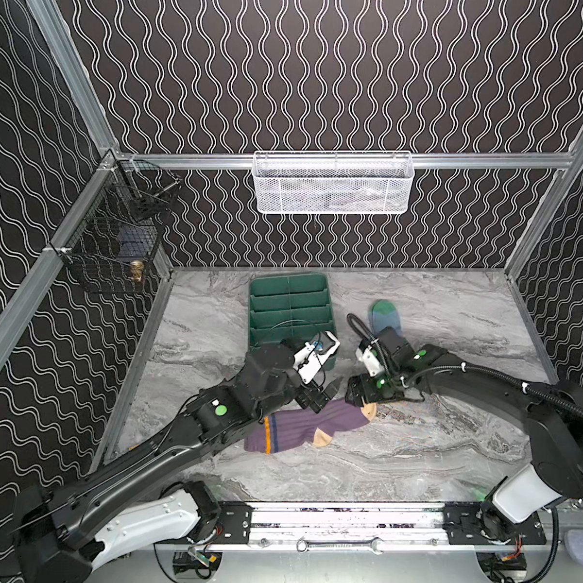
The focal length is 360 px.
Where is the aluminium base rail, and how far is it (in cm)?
(285, 528), 77.0 cm
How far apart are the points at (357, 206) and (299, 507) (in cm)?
71.7
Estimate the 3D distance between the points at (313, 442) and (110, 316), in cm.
62.5
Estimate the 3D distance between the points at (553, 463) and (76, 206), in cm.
100.0
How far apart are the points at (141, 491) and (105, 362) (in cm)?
58.2
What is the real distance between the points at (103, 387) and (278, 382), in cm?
63.7
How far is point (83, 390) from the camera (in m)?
0.855
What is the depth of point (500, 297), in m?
1.161
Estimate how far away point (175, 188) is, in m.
0.930
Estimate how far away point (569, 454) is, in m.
0.448
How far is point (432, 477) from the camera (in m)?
0.824
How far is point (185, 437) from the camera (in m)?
0.482
